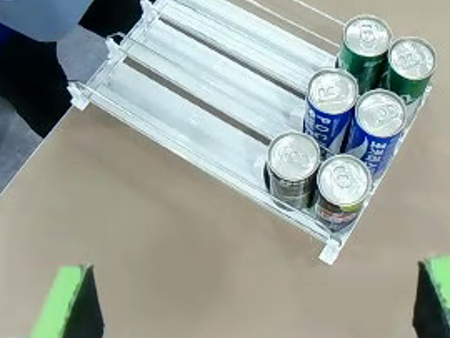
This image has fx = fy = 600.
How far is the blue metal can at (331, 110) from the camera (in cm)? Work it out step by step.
Physical size ≈ 4.4 cm
Edge pixels: (307, 105), (351, 115)
Size in the image = √((351 − 307)² + (115 − 105)²) = 45 px
Depth = focal length × physical size / size in the image = 600 × 4.4 / 45 = 58.7 cm
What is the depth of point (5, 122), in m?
1.713
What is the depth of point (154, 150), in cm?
71.4
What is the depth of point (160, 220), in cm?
67.5
